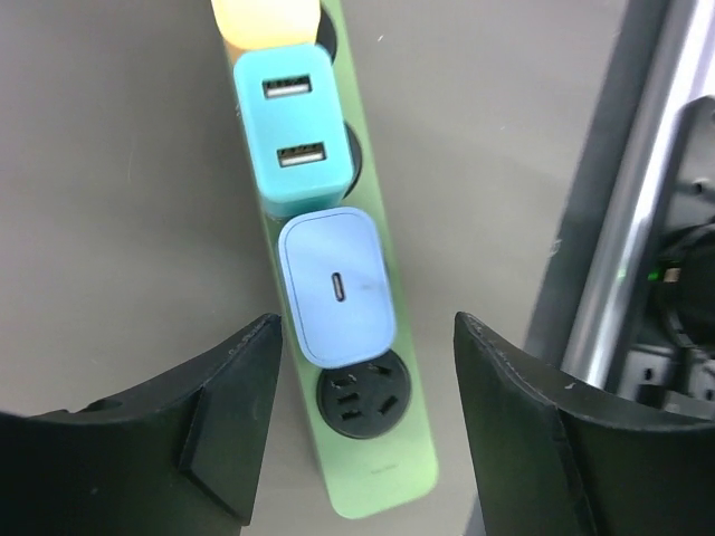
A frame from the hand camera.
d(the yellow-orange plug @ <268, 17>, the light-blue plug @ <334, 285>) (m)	0.072
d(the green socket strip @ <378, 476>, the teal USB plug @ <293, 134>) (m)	0.132
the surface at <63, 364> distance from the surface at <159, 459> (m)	0.135
